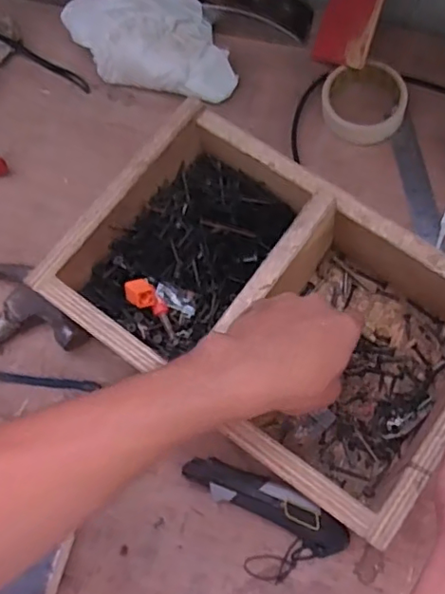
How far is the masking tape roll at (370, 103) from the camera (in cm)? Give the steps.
Edges: (321, 102), (408, 102)
Physical size parallel to the image plane ≈ 9.3 cm
Size in the image = 408 - 321 = 87 px
Focal length ≈ 570 px
Distance from the camera = focal length × physical size / size in the image = 570 × 9.3 / 87 = 60.9 cm
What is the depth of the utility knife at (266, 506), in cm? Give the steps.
Edges: (193, 458), (345, 549)
Physical size parallel to the image plane ≈ 15.4 cm
Size in the image = √((345 - 193)² + (549 - 458)²) = 177 px
Distance from the camera = focal length × physical size / size in the image = 570 × 15.4 / 177 = 49.6 cm
